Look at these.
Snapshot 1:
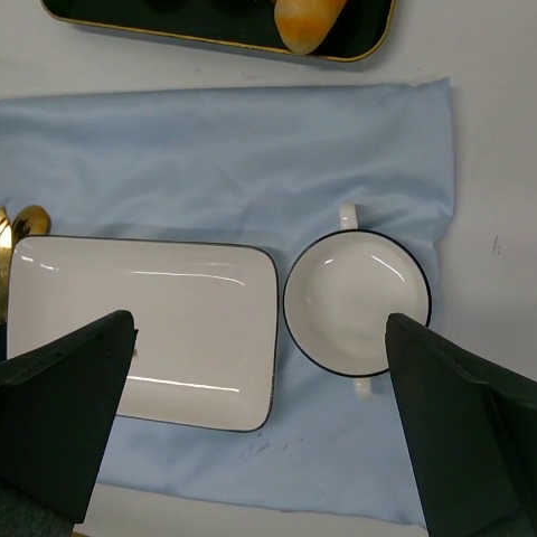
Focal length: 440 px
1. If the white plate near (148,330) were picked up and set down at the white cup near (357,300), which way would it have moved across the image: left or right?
right
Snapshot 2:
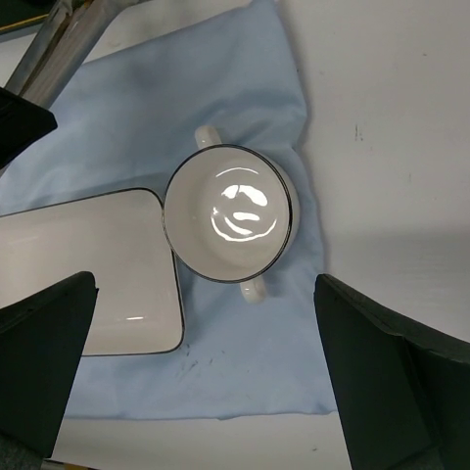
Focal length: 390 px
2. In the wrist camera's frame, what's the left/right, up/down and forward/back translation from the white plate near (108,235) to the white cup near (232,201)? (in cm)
right by 11.9 cm; up by 3.0 cm; back by 4.2 cm
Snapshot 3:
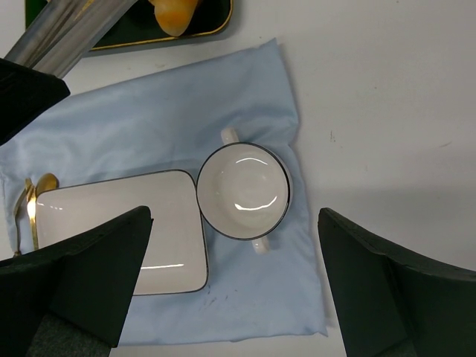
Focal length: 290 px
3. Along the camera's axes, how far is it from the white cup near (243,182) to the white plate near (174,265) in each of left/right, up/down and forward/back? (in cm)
left by 8.8 cm; down by 10.6 cm; forward by 1.5 cm
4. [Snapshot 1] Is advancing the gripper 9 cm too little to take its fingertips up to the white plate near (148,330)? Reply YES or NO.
YES
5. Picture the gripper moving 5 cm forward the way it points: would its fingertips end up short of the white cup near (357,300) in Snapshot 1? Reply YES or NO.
YES
